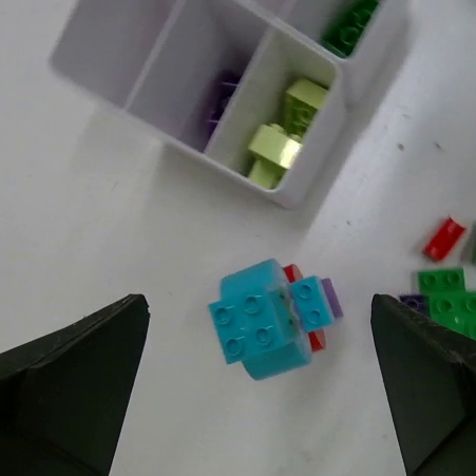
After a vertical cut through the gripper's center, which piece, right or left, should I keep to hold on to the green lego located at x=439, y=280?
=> right
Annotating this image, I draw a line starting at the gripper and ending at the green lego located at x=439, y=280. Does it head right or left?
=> right
